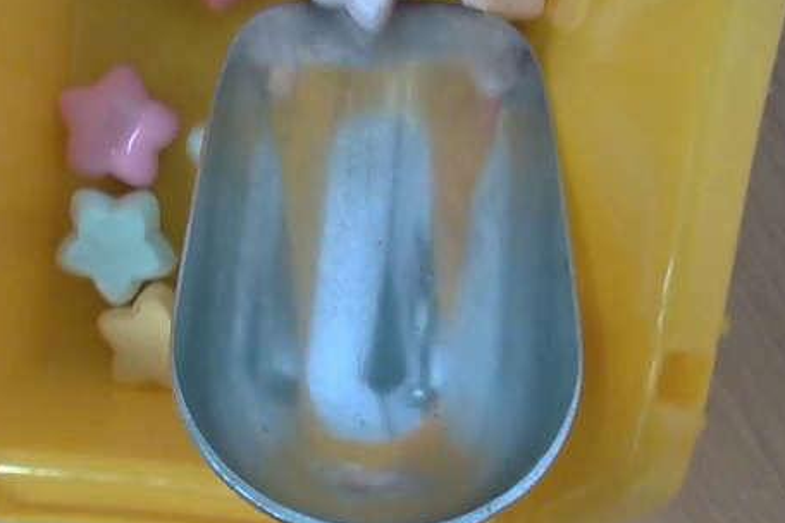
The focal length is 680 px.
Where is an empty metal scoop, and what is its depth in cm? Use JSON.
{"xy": [374, 260], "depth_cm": 10.8}
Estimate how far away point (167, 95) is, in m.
0.15
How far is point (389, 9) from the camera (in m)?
0.12
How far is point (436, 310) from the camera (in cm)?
10.5
